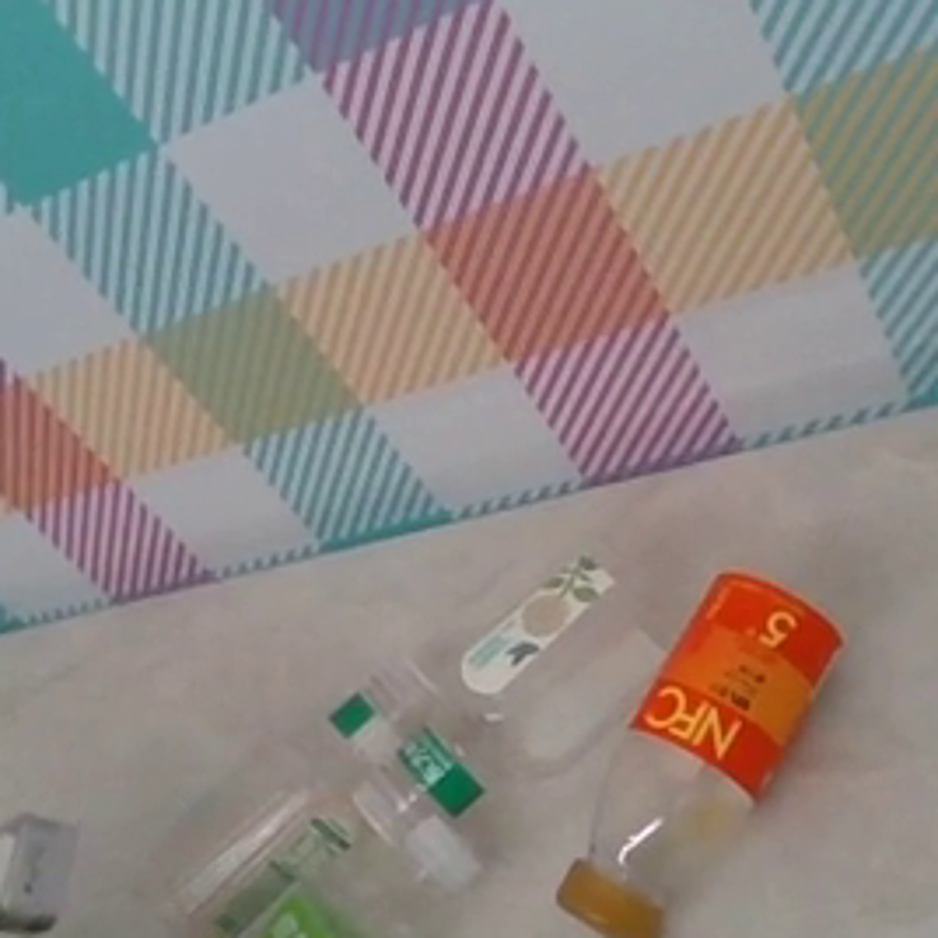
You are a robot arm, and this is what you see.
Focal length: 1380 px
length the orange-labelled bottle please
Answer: 5.9 inches.
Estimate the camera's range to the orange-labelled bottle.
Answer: Maybe 20.7 inches.
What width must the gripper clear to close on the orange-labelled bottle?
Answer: Around 2.1 inches across.
